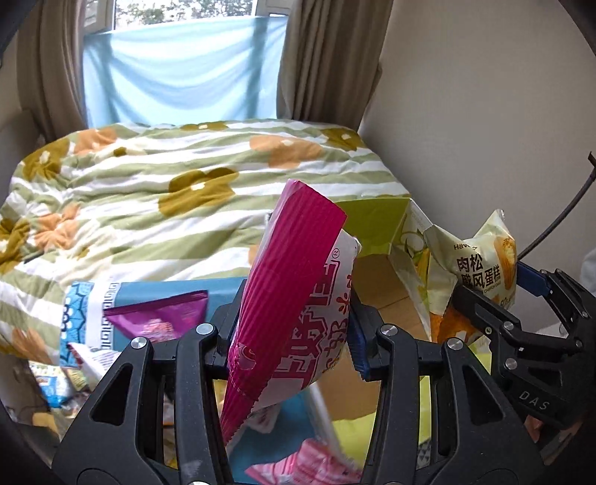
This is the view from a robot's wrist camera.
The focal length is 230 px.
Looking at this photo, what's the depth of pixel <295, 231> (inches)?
2.9 inches

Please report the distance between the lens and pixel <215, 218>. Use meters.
0.639 meters

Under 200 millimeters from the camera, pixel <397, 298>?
nope

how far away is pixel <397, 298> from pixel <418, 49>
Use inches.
44.1 inches

